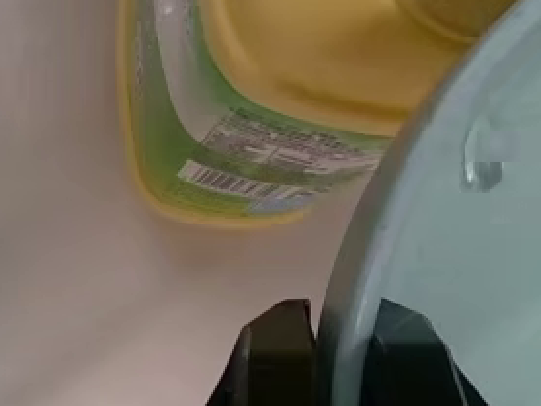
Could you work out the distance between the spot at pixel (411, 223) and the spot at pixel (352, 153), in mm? 64 millimetres
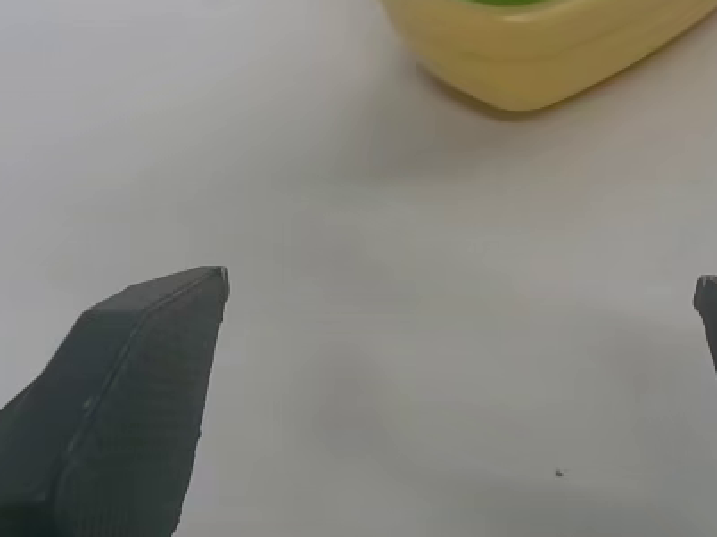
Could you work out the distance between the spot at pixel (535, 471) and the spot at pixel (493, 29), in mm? 101 millimetres
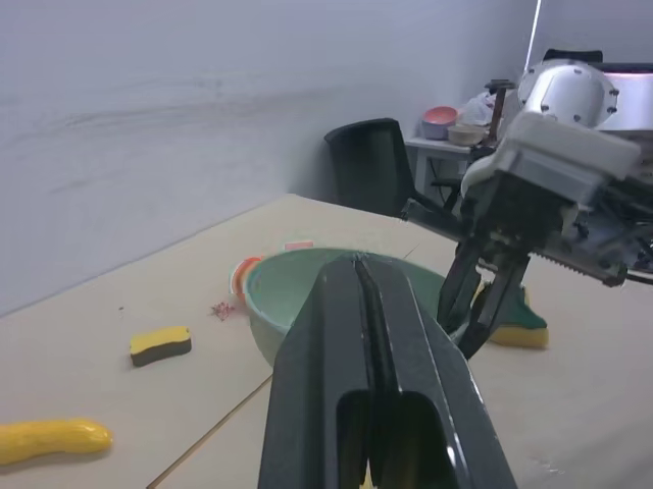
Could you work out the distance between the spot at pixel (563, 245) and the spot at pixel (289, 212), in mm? 732 millimetres
